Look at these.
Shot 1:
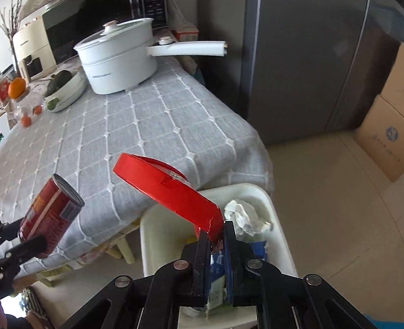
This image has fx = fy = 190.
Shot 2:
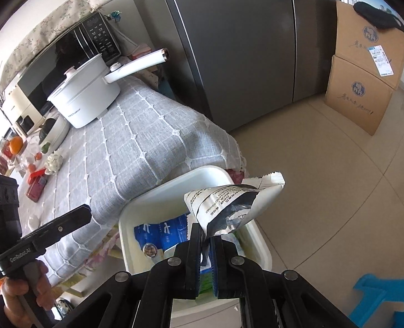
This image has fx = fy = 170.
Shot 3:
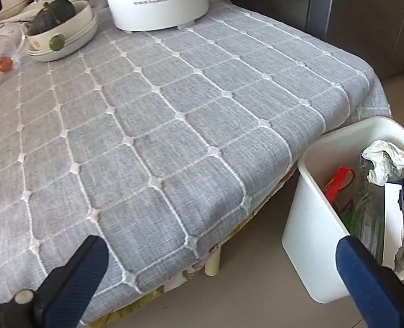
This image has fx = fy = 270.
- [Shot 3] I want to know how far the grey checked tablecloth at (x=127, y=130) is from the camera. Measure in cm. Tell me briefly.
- Roughly 32.2 cm.
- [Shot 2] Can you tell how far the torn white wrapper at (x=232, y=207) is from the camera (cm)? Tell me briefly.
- The camera is 9.0 cm from the torn white wrapper at (x=232, y=207).
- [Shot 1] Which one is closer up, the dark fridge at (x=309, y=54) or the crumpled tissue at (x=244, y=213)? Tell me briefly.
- The crumpled tissue sits closer.
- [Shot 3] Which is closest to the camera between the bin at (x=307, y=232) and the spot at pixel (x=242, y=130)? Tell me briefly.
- the spot at pixel (x=242, y=130)
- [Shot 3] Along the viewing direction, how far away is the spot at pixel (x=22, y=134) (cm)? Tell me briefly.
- The spot at pixel (x=22, y=134) sits about 33.7 cm away.
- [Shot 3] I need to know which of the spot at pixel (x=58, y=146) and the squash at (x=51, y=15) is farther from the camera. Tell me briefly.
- The farther one is the squash at (x=51, y=15).
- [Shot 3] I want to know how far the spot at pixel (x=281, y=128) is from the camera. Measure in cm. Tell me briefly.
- Somewhere near 30.0 cm.
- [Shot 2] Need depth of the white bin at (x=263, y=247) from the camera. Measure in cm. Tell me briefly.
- Looks like 20.5 cm.
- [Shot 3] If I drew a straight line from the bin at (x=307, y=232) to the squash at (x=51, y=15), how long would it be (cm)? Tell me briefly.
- roughly 61.5 cm
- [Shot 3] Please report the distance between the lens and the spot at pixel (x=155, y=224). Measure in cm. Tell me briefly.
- Approximately 24.5 cm.
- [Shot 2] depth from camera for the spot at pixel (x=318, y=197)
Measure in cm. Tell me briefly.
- Roughly 46.3 cm.
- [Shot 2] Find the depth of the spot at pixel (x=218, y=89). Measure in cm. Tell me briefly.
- About 50.0 cm.
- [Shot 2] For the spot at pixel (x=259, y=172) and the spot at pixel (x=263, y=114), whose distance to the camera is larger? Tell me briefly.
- The spot at pixel (x=263, y=114) is more distant.
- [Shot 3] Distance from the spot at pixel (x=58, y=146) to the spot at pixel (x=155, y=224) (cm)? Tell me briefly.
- Looks like 17.6 cm.
